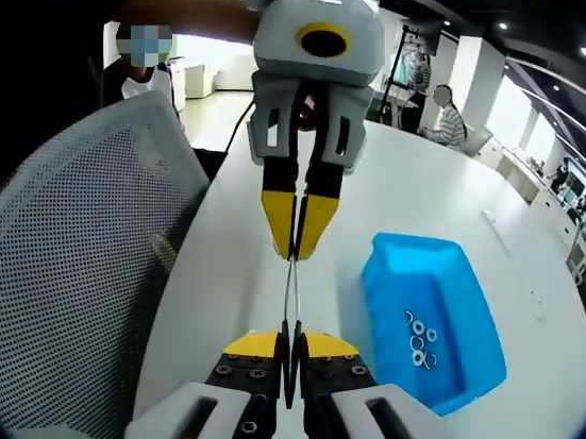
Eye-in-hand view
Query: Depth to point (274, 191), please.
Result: Around 13.9 cm.
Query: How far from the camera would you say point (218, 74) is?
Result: Around 362.9 cm.
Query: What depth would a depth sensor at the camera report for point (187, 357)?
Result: Around 13.8 cm.
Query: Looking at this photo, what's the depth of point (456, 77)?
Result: Around 267.3 cm.
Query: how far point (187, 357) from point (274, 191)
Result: Around 14.4 cm.
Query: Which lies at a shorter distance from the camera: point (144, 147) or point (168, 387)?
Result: Point (168, 387).
